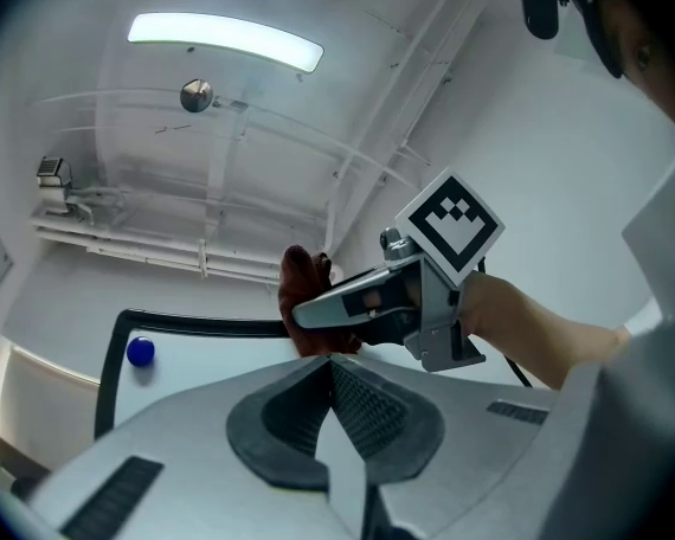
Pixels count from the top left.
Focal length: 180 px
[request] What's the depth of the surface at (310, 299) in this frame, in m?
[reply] roughly 0.166 metres
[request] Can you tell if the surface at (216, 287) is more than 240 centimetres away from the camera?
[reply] no
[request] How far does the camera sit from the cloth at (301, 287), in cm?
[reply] roughly 16.5 centimetres
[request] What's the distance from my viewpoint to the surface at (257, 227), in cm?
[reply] roughly 216.0 centimetres
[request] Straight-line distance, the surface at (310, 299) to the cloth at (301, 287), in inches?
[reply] roughly 0.6 inches
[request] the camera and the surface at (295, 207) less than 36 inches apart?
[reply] no
